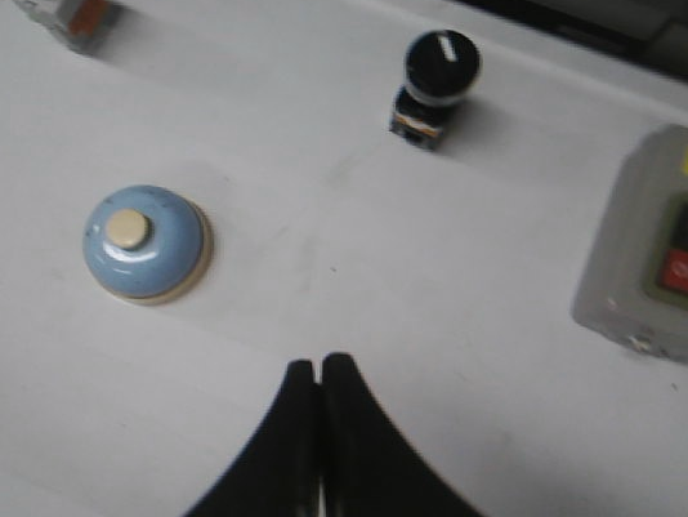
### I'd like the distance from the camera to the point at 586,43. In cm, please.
The z-distance from the camera to the point at 586,43 is 36.9 cm.

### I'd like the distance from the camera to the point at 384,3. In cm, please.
The z-distance from the camera to the point at 384,3 is 37.1 cm.

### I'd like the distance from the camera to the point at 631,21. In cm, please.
The z-distance from the camera to the point at 631,21 is 34.9 cm.

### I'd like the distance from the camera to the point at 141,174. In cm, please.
The z-distance from the camera to the point at 141,174 is 34.9 cm.

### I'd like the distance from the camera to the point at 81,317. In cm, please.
The z-distance from the camera to the point at 81,317 is 33.3 cm.

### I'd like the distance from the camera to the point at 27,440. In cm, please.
The z-distance from the camera to the point at 27,440 is 32.0 cm.

